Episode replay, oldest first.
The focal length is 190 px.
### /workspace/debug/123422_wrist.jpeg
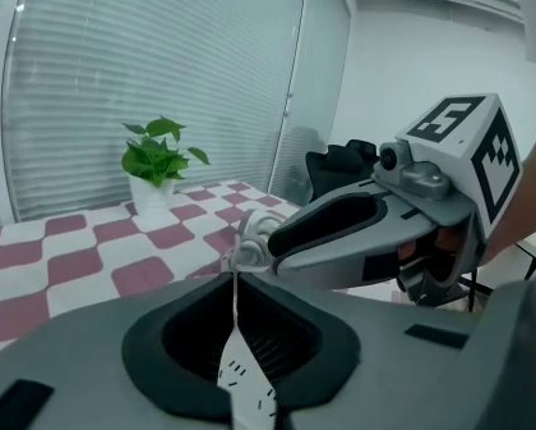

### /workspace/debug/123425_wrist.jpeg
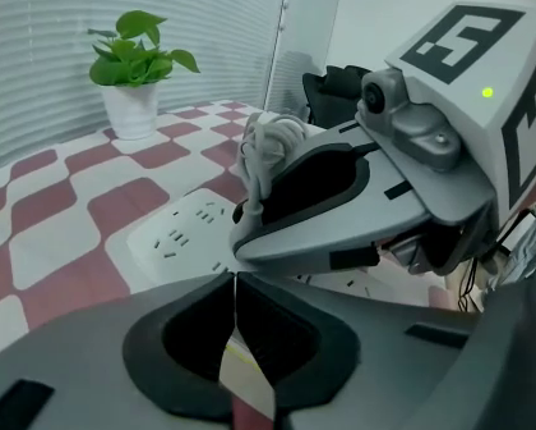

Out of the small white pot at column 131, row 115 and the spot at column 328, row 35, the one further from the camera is the spot at column 328, row 35.
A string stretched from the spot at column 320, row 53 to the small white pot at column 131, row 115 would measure 1673 mm.
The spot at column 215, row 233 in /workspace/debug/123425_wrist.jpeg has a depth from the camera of 140 mm.
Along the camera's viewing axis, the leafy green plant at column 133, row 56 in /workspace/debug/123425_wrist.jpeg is 188 mm out.
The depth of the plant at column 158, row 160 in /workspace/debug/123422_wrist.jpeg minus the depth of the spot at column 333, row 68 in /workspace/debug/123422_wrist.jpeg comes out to -978 mm.
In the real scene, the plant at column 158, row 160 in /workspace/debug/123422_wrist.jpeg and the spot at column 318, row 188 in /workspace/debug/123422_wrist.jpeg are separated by 1009 mm, point to point.
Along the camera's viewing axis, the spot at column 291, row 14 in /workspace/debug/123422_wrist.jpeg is 645 mm out.
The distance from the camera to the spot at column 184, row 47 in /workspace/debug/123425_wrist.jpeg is 372 mm.
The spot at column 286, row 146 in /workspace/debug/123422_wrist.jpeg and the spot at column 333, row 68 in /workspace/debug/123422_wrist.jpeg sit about 942 mm from each other.
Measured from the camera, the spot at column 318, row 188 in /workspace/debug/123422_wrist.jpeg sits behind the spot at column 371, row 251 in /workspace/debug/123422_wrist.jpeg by 1084 mm.
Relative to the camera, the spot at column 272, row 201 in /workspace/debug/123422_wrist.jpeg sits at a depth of 641 mm.
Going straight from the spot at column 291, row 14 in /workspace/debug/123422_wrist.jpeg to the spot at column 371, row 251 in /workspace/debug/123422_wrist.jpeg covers 1121 mm.
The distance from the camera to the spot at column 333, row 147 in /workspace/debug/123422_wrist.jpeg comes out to 1219 mm.
